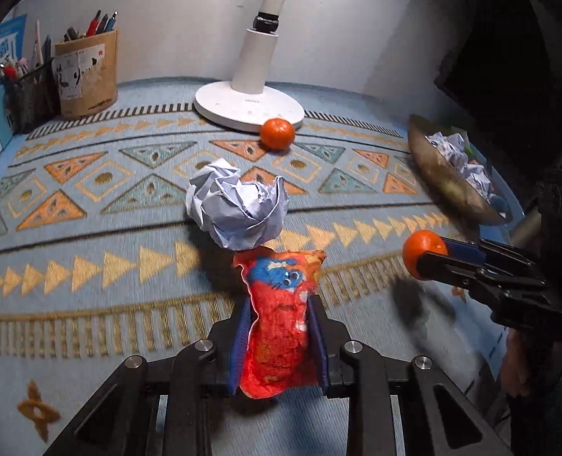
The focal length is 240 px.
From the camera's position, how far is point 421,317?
0.17 metres

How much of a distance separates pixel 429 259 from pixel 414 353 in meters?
0.08

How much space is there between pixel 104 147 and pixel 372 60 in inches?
19.78

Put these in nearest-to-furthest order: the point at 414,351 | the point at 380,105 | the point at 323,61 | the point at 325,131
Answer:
the point at 414,351 → the point at 325,131 → the point at 323,61 → the point at 380,105

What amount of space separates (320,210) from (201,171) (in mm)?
120

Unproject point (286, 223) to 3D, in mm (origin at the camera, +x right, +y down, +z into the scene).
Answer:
(4, -4, 195)

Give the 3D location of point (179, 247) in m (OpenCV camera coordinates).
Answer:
(-0.071, 0.013, 0.153)

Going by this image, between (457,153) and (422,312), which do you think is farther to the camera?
(457,153)

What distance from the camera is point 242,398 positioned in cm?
10.6

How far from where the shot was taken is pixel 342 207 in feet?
0.76

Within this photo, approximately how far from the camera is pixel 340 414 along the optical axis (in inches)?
4.38

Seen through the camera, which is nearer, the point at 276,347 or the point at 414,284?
the point at 276,347

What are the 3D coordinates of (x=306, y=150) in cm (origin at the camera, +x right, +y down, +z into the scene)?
(3.1, -9.6, 27.8)

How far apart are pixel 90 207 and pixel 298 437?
0.734 feet

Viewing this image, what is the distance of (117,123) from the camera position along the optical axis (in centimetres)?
22.1

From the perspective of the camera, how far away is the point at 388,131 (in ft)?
1.46

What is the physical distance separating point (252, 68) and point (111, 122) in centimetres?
20.4

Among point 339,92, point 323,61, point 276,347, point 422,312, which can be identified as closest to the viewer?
point 276,347

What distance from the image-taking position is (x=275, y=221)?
0.403 ft

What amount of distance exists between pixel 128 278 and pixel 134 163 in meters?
0.12

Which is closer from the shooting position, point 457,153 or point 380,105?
point 457,153

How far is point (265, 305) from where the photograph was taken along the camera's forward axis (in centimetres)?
11.0

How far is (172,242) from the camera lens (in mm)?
154
